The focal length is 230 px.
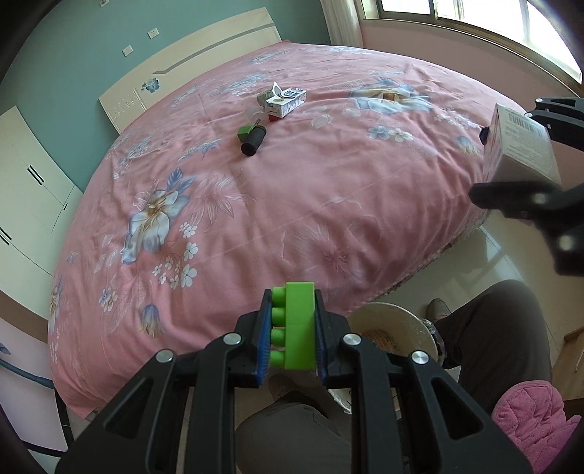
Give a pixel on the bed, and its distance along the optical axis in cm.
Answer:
(256, 204), 32.1 cm

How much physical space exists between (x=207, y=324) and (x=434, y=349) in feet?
1.396

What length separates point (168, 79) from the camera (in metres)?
1.371

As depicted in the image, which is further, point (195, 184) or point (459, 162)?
point (195, 184)

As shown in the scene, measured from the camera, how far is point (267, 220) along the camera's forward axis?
299mm

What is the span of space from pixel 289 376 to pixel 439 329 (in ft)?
1.621

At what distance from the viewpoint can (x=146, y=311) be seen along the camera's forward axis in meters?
0.276

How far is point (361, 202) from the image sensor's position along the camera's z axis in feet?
0.935

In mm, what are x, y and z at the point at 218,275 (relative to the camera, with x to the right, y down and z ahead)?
(-101, 45, 282)

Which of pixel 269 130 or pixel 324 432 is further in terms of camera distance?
pixel 269 130

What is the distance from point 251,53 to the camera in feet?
4.684

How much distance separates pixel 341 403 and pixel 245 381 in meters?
0.407

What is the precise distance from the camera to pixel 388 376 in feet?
0.205

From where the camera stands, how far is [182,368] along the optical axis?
0.208 ft

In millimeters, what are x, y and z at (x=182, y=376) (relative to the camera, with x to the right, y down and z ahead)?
(-39, 47, 60)

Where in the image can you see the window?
(474,14)

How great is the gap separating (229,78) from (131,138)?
74.5cm

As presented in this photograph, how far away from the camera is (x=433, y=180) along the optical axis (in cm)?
28.5

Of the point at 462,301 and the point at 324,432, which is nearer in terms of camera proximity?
the point at 324,432
